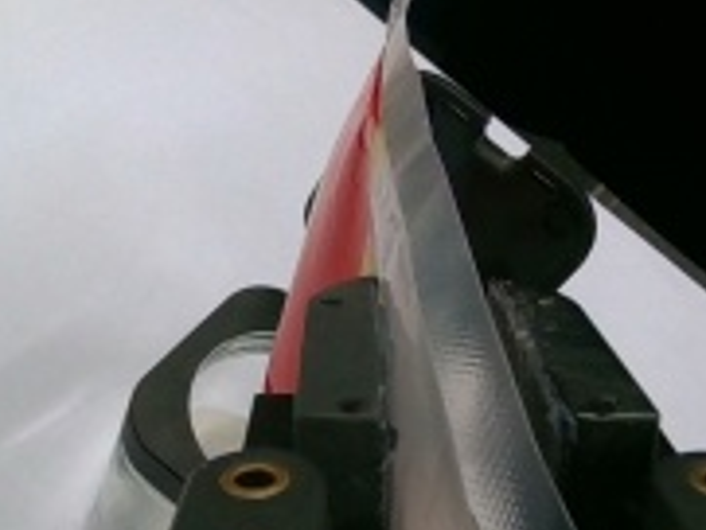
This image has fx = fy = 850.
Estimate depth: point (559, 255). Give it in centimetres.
22.3 cm
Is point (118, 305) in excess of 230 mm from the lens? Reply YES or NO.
YES
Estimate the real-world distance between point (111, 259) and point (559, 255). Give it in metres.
0.197 m
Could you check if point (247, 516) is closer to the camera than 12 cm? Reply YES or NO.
YES
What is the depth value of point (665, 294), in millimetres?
469 mm
